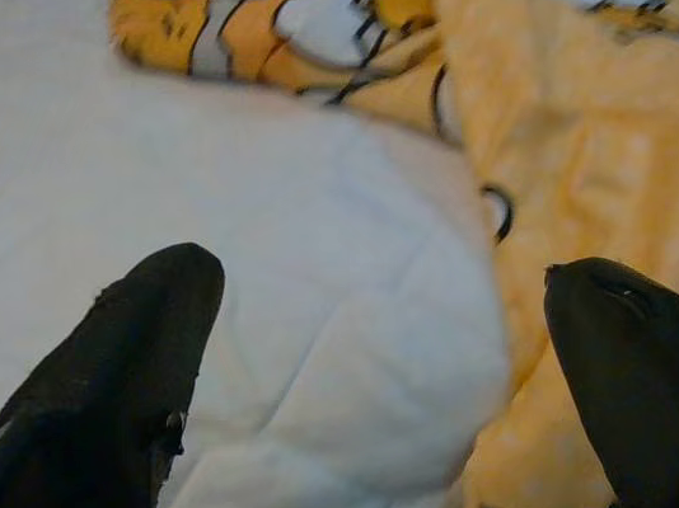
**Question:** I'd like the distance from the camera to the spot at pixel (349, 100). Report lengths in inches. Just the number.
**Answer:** 17.1

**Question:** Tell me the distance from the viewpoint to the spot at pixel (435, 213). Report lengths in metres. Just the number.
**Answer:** 0.351

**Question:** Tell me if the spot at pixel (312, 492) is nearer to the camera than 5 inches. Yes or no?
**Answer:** No

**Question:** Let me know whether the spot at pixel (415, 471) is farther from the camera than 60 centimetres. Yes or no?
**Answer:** No

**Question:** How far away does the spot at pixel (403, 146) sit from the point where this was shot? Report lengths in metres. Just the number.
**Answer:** 0.400

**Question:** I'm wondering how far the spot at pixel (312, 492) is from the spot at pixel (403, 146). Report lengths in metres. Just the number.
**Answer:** 0.250

